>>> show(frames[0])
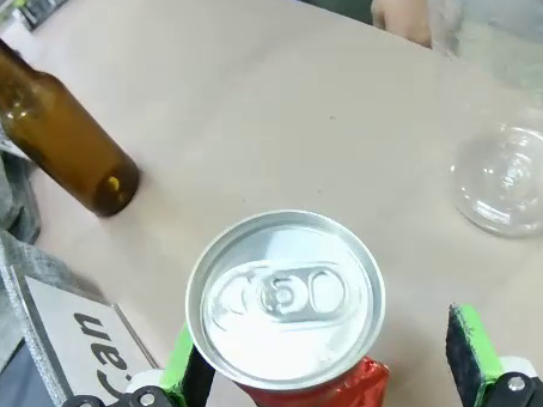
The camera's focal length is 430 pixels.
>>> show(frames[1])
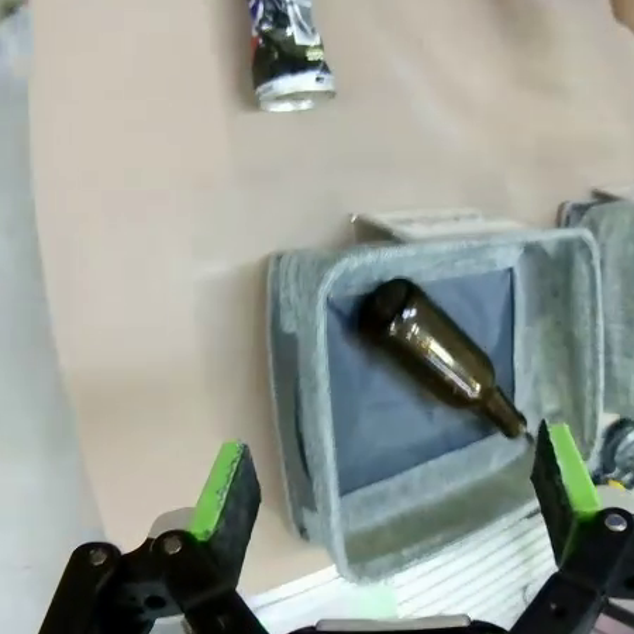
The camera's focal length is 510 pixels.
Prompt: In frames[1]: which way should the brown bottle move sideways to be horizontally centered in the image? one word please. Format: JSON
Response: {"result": "left"}

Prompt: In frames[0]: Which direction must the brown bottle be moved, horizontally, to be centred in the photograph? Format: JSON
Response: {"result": "right"}

